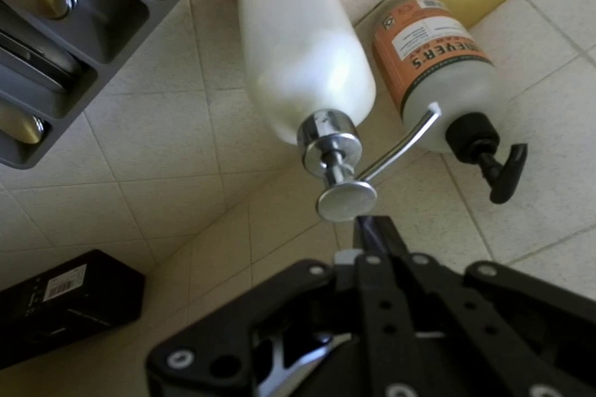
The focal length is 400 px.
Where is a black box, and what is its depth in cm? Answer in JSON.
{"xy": [79, 299], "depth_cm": 47.0}
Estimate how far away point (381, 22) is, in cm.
31.1
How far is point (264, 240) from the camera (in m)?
0.41
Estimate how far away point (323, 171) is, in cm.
20.0
